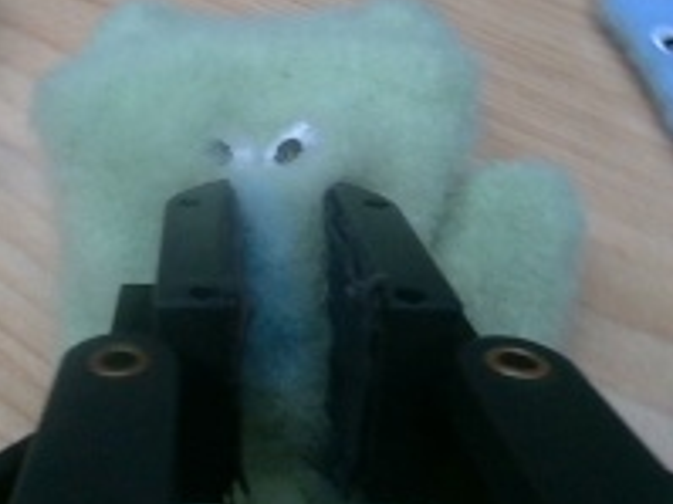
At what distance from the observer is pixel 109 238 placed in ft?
0.31

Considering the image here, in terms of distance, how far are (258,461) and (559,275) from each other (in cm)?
4.5

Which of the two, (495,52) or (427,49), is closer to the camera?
(427,49)

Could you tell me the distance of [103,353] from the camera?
0.216 feet

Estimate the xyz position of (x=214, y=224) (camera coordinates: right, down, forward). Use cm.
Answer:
(-1.4, -0.3, 8.4)

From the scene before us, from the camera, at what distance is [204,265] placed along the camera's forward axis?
0.08 meters

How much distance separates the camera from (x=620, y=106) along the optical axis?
0.15 m

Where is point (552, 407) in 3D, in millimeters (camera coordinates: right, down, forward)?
(18, 13, 67)

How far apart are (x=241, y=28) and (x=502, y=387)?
62 mm

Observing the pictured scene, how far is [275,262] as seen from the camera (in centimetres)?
9.1

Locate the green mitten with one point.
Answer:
(282, 96)

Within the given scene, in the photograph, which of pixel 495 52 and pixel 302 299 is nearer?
pixel 302 299

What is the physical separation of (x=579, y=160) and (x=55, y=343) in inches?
3.76

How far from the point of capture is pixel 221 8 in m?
0.15

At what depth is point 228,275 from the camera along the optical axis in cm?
7.4

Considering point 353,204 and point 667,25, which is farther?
point 667,25

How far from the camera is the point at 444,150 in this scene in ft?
0.33

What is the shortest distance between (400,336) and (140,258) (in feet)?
0.13
